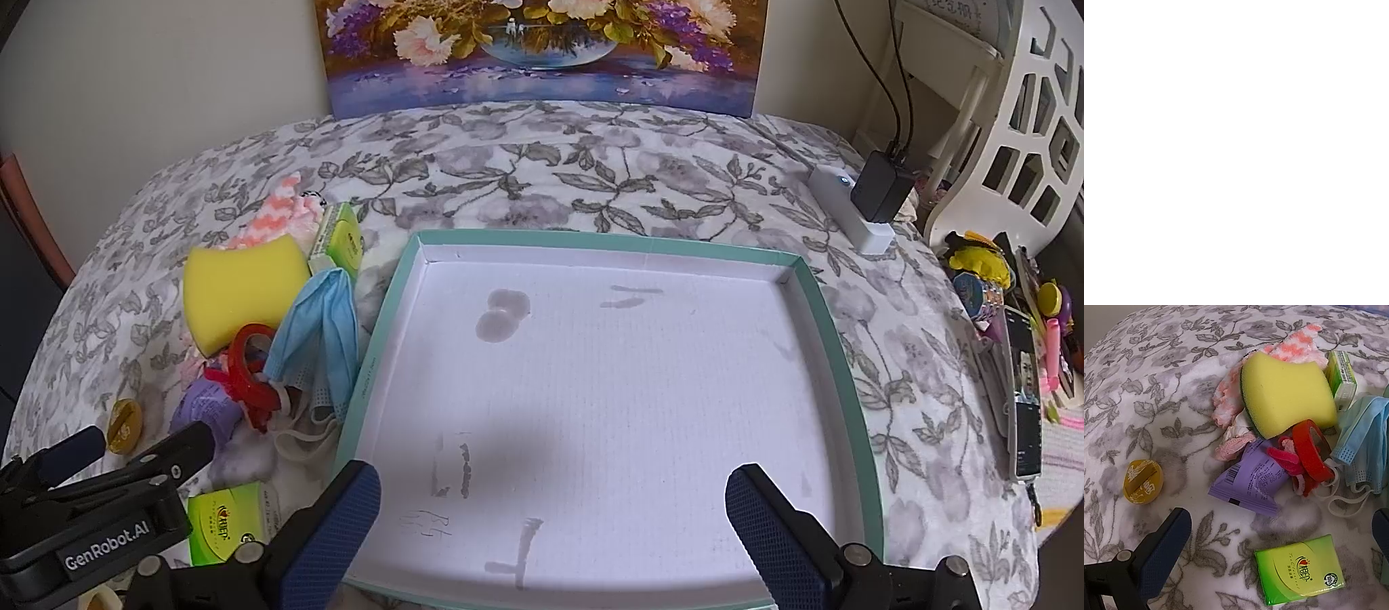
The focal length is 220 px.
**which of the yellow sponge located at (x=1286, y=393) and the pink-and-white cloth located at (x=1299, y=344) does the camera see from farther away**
the pink-and-white cloth

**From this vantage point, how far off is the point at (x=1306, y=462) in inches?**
around 6.6 inches

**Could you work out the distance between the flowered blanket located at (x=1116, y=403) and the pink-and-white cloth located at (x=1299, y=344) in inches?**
around 11.4 inches

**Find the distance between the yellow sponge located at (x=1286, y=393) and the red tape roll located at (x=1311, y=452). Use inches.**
around 2.1 inches

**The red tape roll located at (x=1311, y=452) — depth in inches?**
around 6.5 inches

